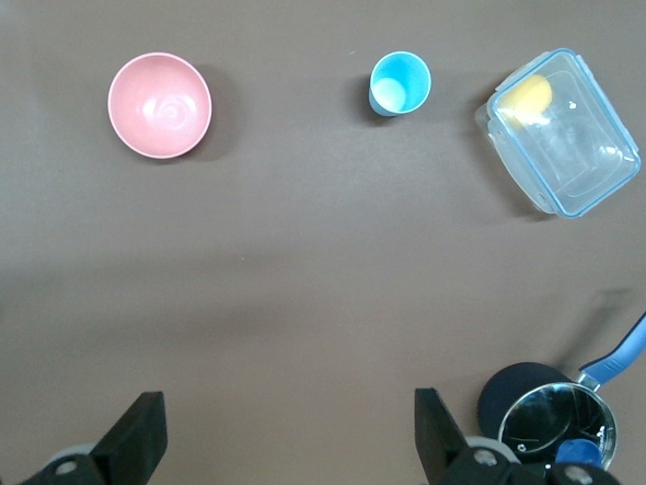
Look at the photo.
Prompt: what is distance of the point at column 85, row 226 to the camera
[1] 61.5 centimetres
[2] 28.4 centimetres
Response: 1

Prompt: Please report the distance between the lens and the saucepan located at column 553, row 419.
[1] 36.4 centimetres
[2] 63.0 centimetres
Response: 2

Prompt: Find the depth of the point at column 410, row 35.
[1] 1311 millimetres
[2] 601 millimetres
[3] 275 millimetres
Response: 2

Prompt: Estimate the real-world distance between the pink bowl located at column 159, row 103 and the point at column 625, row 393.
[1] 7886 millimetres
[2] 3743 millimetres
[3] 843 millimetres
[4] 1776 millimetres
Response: 3

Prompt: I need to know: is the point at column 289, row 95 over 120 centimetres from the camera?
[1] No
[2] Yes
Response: 1

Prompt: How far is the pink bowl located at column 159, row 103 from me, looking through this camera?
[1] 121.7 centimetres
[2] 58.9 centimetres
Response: 2

